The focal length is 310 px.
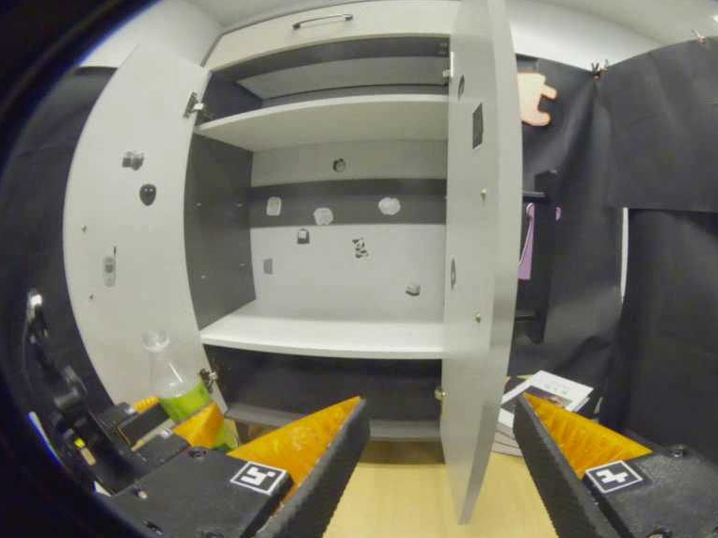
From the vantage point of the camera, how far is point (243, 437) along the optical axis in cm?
60.1

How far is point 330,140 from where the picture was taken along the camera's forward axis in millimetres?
669

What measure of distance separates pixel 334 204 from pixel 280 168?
187 millimetres

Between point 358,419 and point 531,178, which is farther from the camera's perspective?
point 531,178

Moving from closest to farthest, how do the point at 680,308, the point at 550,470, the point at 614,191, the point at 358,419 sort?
the point at 550,470
the point at 358,419
the point at 680,308
the point at 614,191

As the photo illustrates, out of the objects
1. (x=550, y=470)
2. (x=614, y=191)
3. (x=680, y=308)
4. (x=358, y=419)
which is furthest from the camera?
(x=614, y=191)

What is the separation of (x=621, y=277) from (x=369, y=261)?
35.55 inches

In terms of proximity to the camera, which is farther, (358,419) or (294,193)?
(294,193)

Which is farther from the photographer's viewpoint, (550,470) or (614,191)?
(614,191)

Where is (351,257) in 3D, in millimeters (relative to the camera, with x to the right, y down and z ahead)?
(-19, -32, 724)

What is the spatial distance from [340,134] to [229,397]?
70.3 centimetres

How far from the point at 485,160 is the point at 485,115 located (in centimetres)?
4.0

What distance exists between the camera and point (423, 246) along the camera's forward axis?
688mm

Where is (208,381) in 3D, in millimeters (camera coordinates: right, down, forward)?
(-322, 242, 517)

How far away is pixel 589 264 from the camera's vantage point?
0.81 meters

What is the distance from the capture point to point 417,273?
0.70 m

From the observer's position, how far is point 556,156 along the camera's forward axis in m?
0.78

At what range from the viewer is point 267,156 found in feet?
2.35

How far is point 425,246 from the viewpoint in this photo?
0.69m

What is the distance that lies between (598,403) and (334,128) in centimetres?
143.4

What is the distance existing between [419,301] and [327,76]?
69.0cm

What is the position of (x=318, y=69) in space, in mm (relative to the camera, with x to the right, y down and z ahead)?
(-136, -531, 560)

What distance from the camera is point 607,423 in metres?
0.68
